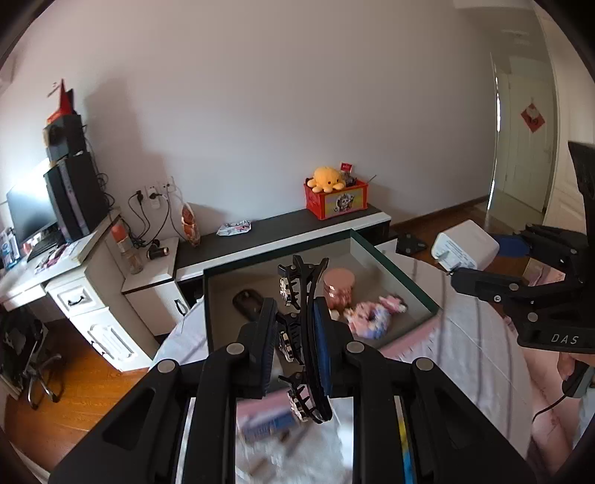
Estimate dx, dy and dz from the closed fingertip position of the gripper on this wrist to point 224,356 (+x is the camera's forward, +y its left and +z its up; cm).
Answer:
(-6.0, 2.3, -0.4)

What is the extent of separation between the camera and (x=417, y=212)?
71.61 inches

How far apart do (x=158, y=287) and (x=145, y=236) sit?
0.406 meters

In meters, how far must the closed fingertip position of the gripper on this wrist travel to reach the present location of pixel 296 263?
0.024

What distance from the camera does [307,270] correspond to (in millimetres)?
128

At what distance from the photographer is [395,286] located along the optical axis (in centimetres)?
31.8

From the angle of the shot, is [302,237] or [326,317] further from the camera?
[302,237]

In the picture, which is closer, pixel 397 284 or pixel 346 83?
pixel 397 284

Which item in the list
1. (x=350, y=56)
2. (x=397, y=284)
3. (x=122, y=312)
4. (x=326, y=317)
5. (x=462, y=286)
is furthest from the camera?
(x=350, y=56)

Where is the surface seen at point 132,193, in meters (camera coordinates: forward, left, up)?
(1.015, 0.876, 0.287)

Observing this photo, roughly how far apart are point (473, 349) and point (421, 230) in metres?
1.814

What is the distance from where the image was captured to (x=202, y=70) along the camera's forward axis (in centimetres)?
85.2

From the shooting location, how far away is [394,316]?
0.970ft

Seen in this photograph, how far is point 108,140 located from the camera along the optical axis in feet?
2.709

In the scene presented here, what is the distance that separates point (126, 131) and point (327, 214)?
3.955 ft

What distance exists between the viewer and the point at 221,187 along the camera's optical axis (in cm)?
119.5

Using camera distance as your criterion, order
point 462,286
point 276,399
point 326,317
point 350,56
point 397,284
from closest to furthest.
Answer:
1. point 326,317
2. point 462,286
3. point 276,399
4. point 397,284
5. point 350,56

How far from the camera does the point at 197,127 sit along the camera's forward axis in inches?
39.27

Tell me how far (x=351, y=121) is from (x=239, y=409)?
1.489 metres

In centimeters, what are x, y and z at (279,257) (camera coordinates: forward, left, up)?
(39.6, 2.3, -2.2)

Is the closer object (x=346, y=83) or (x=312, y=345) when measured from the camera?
(x=312, y=345)

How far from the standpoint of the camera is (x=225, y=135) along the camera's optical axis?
1.072 metres

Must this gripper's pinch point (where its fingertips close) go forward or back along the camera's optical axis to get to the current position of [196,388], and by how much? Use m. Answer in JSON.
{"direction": "back", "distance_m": 0.067}

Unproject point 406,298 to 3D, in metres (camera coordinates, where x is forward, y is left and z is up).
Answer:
(0.296, -0.165, -0.076)

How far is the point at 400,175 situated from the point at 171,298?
172.8 centimetres

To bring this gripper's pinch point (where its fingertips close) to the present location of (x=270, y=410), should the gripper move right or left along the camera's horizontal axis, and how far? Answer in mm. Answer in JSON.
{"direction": "left", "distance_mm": 24}

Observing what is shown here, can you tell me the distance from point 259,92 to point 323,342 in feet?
4.173
